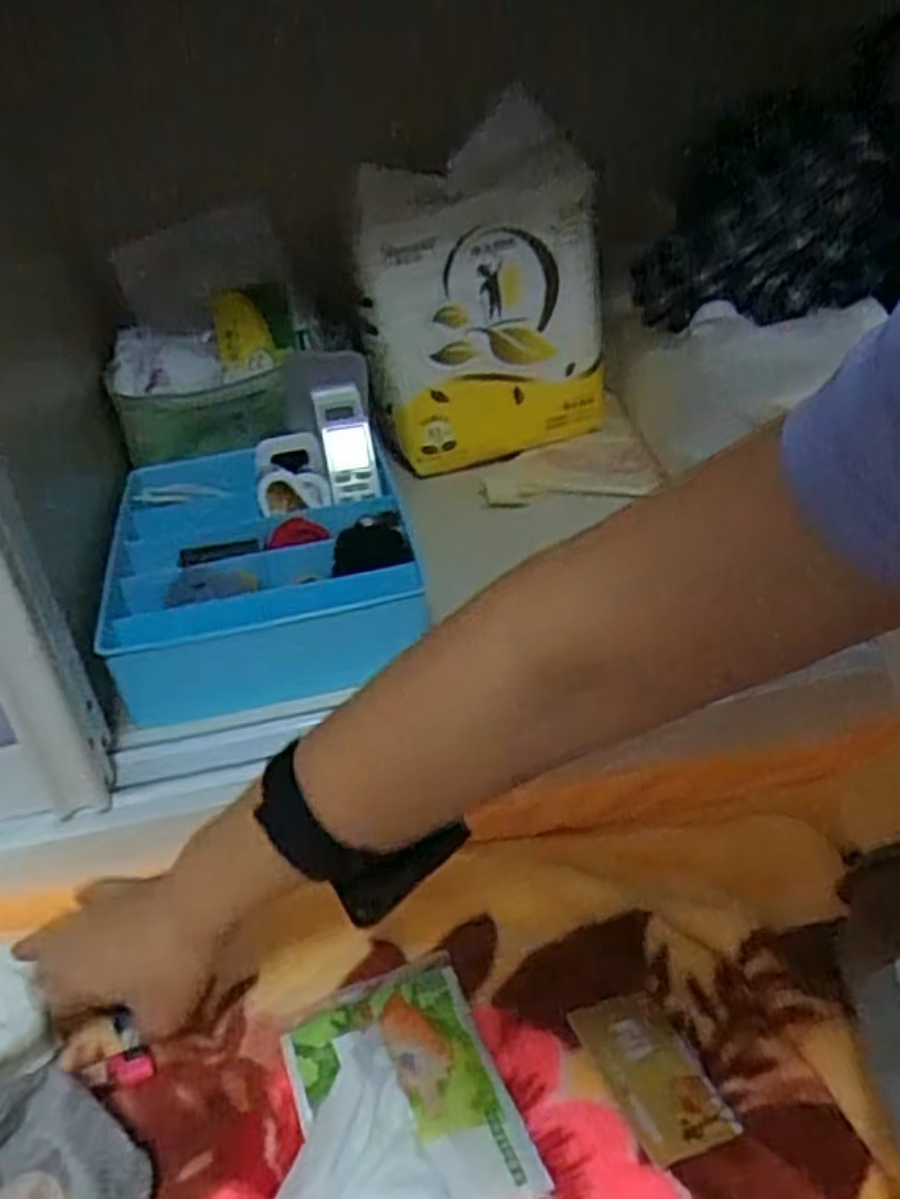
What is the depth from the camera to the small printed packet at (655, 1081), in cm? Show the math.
Edges: (610, 1000), (702, 1154)
Actual span across the view ≈ 9.4 cm
Apparent span = √((702 - 610)² + (1154 - 1000)²) = 179 px
Focal length ≈ 910 px
Distance from the camera = focal length · actual span / apparent span = 910 · 9.4 / 179 = 47.8 cm
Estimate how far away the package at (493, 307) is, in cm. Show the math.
Edges: (505, 90), (535, 449)
Actual span across the view ≈ 37.8 cm
Apparent span = √((535 - 505)² + (449 - 90)²) = 360 px
Distance from the camera = focal length · actual span / apparent span = 910 · 37.8 / 360 = 95.5 cm
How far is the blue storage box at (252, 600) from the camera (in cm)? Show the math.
Edges: (101, 591), (425, 591)
Actual span across the view ≈ 28.0 cm
Apparent span = 425 - 101 = 324 px
Distance from the camera = focal length · actual span / apparent span = 910 · 28.0 / 324 = 78.6 cm
